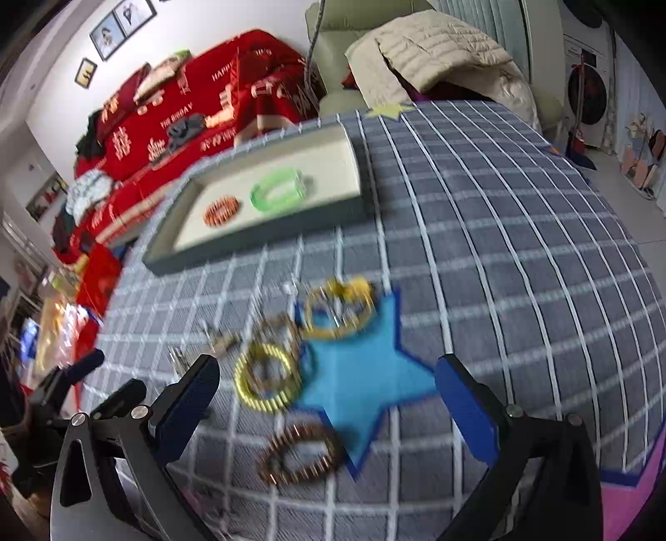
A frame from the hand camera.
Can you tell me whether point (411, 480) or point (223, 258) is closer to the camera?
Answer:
point (411, 480)
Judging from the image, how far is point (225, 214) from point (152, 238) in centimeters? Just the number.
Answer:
11.9
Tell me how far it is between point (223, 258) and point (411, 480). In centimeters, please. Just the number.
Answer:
27.7
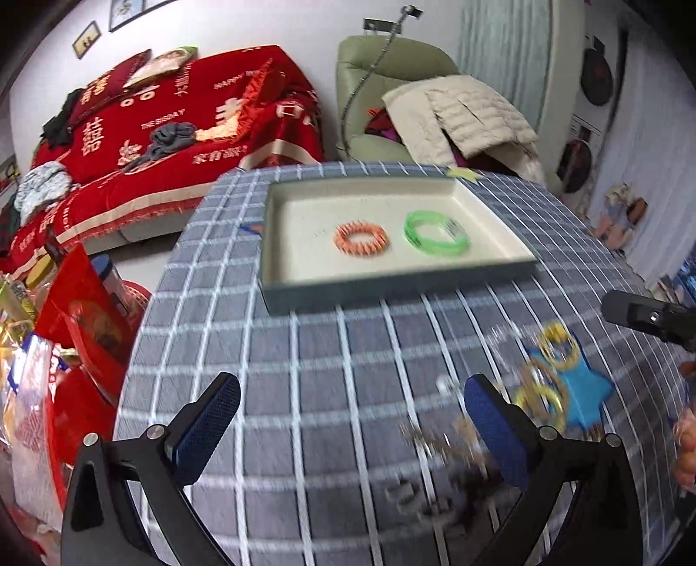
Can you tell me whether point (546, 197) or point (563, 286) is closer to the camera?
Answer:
point (563, 286)
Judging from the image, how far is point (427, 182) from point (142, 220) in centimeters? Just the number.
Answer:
121.7
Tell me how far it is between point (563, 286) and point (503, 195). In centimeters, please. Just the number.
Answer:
25.5
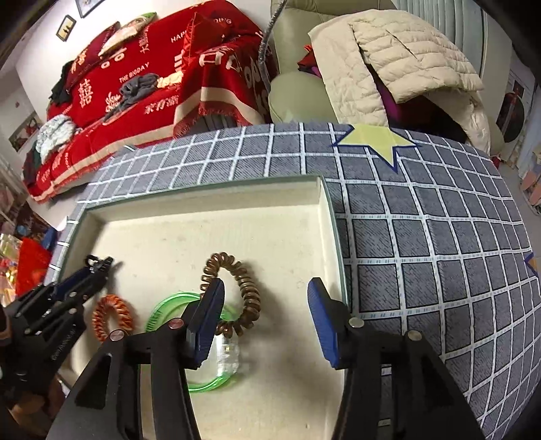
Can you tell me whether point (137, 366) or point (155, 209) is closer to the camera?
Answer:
point (137, 366)
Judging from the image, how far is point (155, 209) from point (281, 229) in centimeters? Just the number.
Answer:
13.1
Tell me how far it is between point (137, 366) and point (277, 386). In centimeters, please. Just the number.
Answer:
9.1
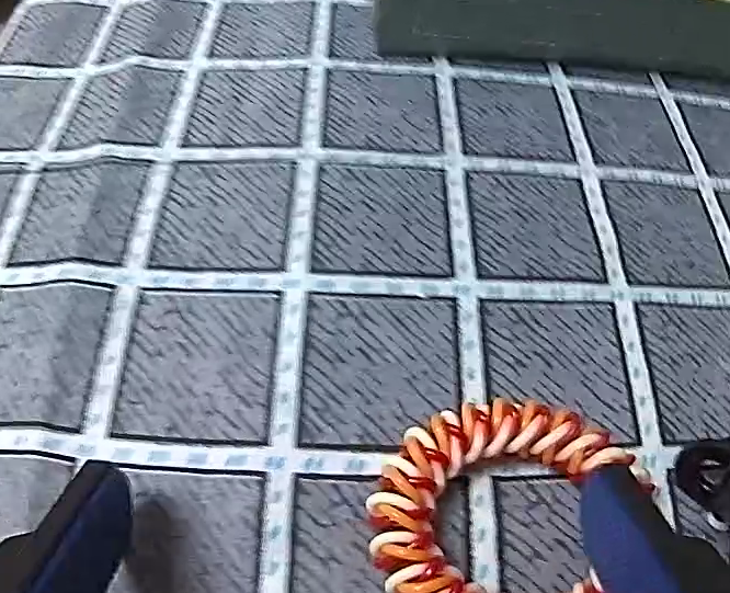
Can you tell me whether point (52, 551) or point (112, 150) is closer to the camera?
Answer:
point (52, 551)
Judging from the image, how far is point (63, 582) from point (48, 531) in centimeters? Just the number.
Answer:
0.9
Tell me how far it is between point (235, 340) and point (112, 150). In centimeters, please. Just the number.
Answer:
7.3
